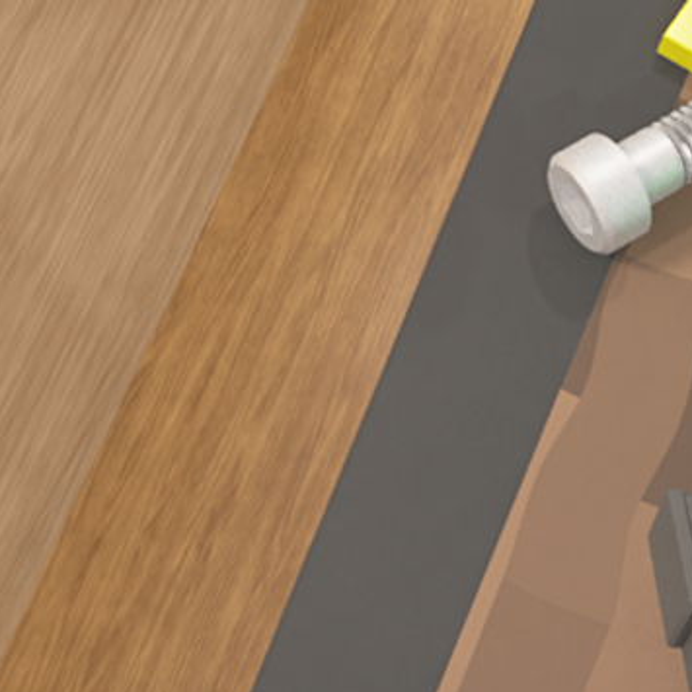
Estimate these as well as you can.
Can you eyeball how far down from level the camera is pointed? about 76°
